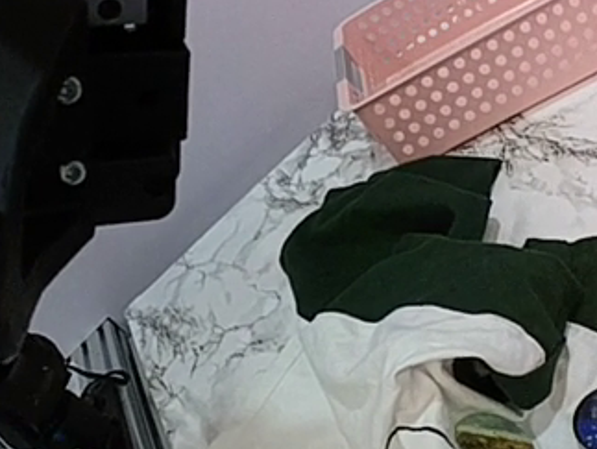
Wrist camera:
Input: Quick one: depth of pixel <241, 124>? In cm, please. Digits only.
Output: 71.1
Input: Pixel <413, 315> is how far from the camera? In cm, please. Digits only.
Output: 32.6
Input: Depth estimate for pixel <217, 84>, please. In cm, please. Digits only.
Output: 68.6
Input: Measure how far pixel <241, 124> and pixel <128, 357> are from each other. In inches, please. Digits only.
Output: 11.3
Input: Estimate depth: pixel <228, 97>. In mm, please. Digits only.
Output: 696
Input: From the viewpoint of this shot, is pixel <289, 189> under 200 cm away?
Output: yes
